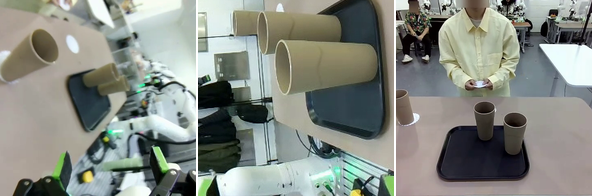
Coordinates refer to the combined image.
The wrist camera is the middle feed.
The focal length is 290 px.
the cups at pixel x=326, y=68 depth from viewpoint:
0.441 metres
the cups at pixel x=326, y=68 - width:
0.073 metres
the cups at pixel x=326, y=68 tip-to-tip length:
0.174 metres
